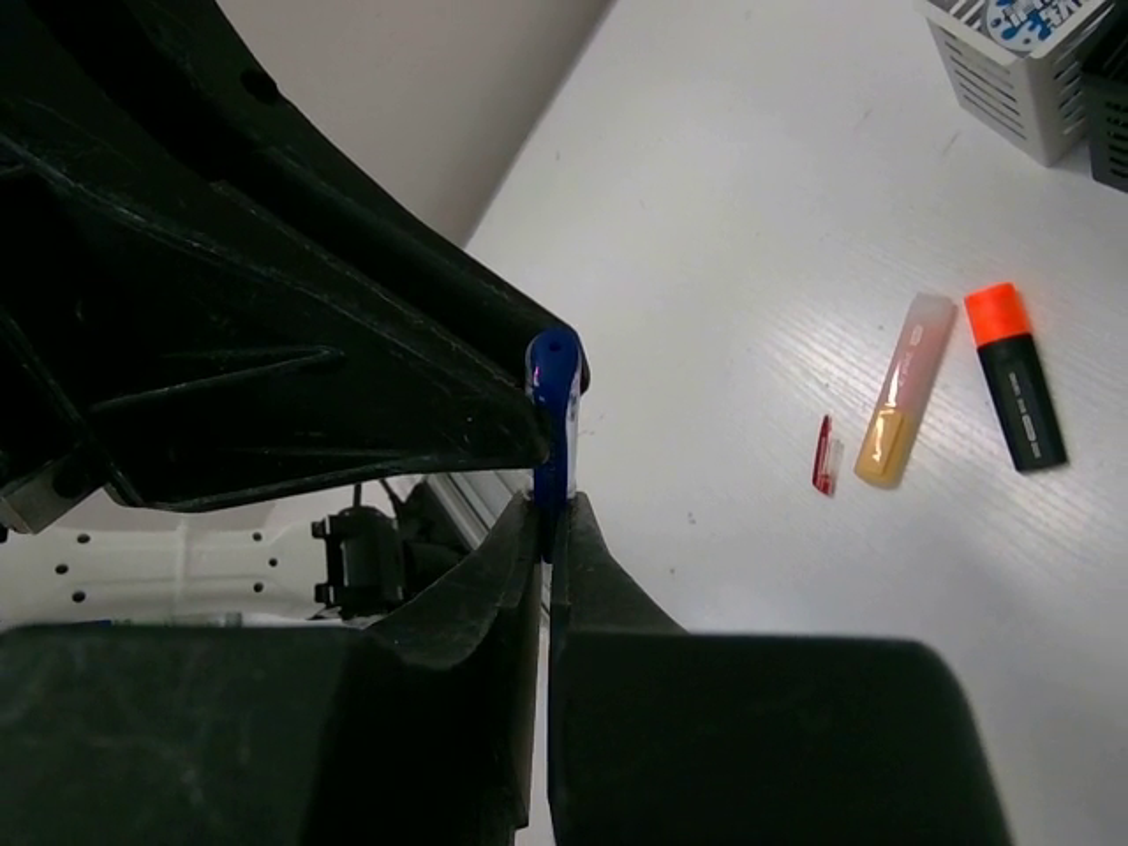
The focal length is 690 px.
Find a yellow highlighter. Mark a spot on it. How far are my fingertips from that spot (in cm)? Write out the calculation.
Where the fingertips would meet: pixel (552, 507), depth ~ 14.9 cm
Yellow highlighter: pixel (929, 318), depth ~ 41.2 cm
Forward = object depth - fingertip depth = 41.2 - 14.9 = 26.3 cm
Right of the fingertips ~ 21.5 cm
Down from the fingertips ~ -7.9 cm
Total distance = sqrt(forward**2 + right**2 + down**2) = sqrt(26.3**2 + 21.5**2 + (-7.9)**2) = 34.9 cm
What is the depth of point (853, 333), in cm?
44.8
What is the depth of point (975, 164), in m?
0.421
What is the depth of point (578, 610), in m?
0.083
